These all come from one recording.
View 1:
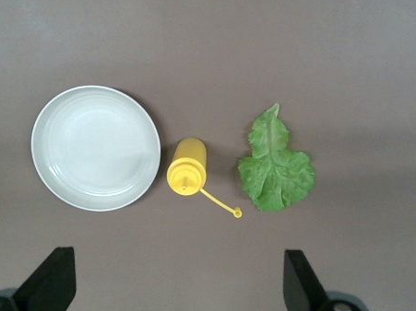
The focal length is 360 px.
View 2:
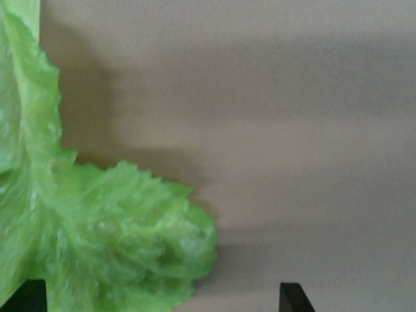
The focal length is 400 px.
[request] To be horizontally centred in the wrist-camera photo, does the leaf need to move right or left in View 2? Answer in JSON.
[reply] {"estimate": "right"}
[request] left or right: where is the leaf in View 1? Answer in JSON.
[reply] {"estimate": "right"}
